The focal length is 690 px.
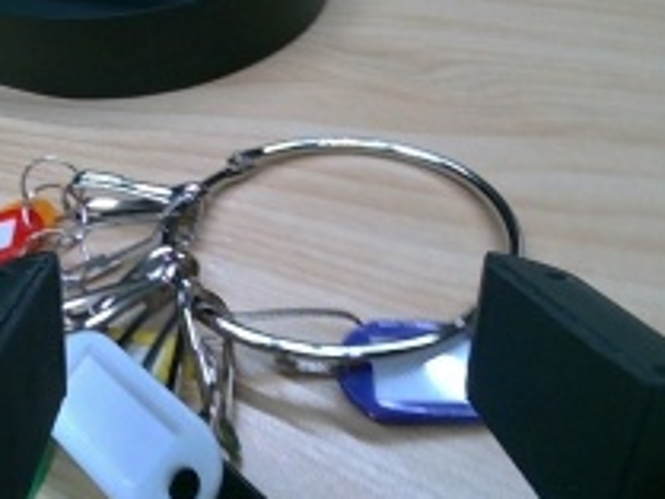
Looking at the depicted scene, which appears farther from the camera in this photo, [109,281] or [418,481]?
[109,281]

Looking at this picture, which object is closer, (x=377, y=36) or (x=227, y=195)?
(x=227, y=195)

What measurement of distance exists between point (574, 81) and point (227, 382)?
15.4cm

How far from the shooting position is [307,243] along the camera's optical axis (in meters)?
0.18

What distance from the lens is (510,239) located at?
18.0cm

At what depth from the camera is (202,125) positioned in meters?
0.22

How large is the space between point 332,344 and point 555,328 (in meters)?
0.06

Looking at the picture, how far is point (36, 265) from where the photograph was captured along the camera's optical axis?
88 millimetres

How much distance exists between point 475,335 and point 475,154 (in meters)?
0.12

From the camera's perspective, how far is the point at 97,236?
183 mm

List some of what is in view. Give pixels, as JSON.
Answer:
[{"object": "big metal ring", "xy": [367, 243]}]

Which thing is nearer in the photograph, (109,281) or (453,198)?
(109,281)

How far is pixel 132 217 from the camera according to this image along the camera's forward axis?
18.5cm

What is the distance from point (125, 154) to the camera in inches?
8.22

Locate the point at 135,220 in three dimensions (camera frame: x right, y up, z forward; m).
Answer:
(-0.055, 0.008, 0.187)

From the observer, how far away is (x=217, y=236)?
0.604ft

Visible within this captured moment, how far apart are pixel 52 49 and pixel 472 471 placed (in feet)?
0.58

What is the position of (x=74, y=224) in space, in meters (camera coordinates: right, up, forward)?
(-0.071, 0.007, 0.184)
